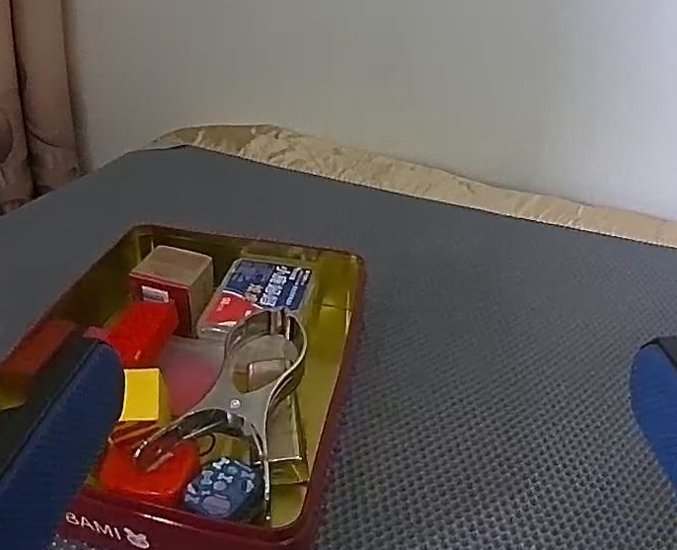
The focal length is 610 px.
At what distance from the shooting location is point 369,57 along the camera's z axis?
24.85 inches

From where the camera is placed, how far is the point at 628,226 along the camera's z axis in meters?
0.552

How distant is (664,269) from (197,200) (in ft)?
1.458

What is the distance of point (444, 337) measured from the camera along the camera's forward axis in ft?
1.352

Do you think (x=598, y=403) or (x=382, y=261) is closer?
(x=598, y=403)

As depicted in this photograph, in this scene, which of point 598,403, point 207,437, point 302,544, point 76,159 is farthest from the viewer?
point 76,159

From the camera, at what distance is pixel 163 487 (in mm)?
267

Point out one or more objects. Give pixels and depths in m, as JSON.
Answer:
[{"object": "yellow block", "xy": [141, 395], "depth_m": 0.275}]

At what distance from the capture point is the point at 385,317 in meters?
0.432

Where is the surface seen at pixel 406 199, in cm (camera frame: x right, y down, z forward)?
(6.7, -7.4, 60.0)

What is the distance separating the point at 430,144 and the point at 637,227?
0.792ft

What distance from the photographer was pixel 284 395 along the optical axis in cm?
30.8

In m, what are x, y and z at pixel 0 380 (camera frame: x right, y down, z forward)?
(-0.172, 0.061, 0.274)

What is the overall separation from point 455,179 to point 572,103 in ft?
0.487

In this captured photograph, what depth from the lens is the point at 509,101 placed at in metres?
0.589

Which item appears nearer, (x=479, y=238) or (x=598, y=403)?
(x=598, y=403)

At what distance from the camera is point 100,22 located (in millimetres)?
771

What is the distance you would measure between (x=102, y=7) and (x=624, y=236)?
0.737 m
